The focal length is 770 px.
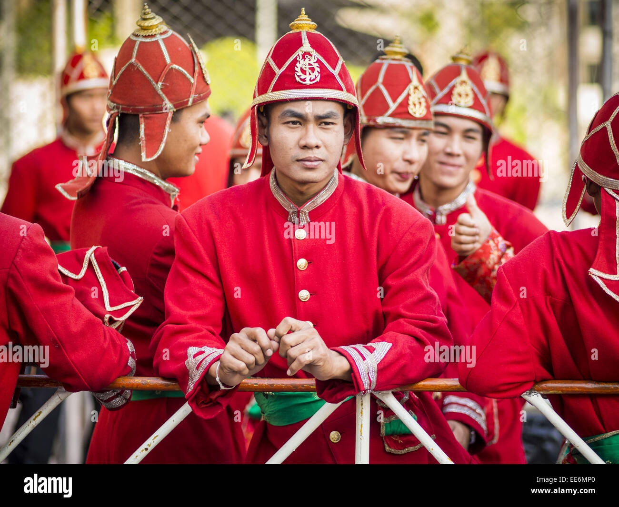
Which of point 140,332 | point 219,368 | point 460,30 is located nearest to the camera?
point 219,368

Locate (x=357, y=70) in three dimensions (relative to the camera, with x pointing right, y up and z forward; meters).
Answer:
(0.50, 1.92, 8.06)

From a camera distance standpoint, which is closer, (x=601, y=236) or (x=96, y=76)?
(x=601, y=236)

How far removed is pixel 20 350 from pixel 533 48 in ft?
20.3

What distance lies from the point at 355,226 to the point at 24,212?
10.8 feet

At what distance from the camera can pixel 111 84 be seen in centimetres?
317

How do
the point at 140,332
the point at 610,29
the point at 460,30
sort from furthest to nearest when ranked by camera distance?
the point at 460,30
the point at 610,29
the point at 140,332

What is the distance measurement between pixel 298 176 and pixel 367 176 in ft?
4.00

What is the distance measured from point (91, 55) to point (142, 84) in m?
2.79

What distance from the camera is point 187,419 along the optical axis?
279 centimetres

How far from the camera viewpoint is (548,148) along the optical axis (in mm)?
7062

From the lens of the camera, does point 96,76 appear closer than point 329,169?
No

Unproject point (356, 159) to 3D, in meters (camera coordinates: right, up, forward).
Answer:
(0.24, 0.48, 3.94)

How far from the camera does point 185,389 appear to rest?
7.43 ft

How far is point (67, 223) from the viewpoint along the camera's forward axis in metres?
5.17

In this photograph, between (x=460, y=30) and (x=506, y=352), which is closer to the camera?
(x=506, y=352)

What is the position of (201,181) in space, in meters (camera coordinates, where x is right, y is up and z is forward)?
(-0.77, 0.51, 5.48)

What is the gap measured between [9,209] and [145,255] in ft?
8.88

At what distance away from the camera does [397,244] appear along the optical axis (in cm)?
249

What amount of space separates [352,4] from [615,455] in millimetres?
7818

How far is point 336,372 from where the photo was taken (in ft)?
7.22

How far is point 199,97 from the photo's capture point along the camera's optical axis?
3162 mm

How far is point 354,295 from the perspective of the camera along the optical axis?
250 centimetres
